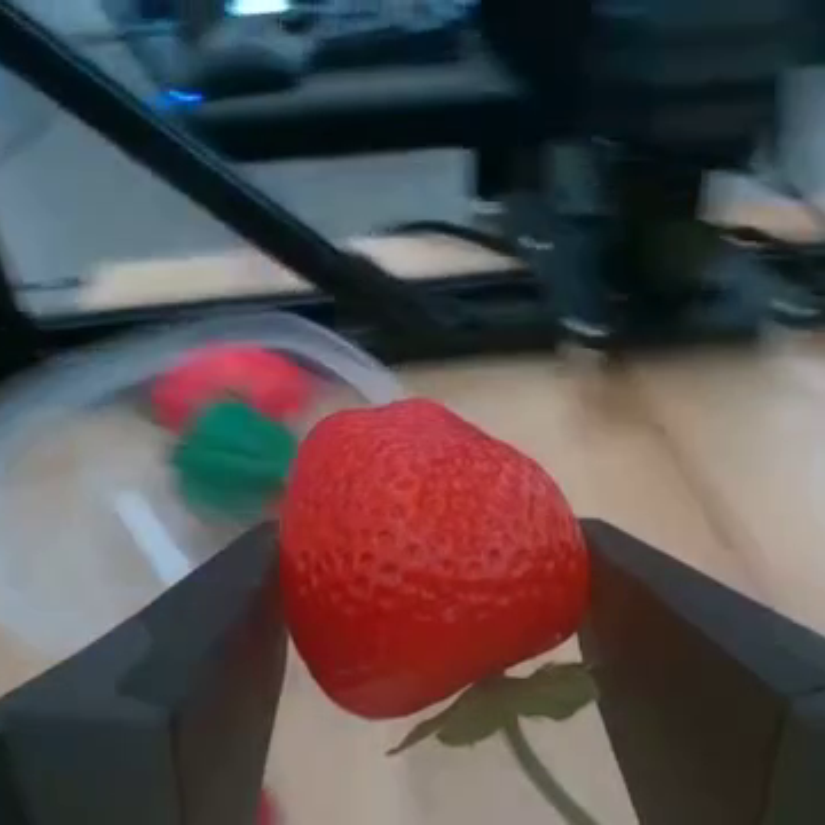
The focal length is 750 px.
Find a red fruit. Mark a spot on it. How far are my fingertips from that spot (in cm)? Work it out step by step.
Where the fingertips would meet: at (435, 544), depth ≈ 10.9 cm
Red fruit: at (434, 562), depth ≈ 8.3 cm
Ahead = object depth − fingertip depth = 8.3 − 10.9 = -2.6 cm
Right of the fingertips ≈ -0.3 cm
Down from the fingertips ≈ -0.2 cm
Distance = √(ahead² + right² + down²) = √((-2.6)² + (-0.3)² + (-0.2)²) = 2.6 cm
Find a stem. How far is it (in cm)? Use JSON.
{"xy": [516, 736], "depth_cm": 23.0}
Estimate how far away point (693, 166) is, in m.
0.36
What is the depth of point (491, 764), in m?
0.22
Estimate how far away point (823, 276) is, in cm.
41.0
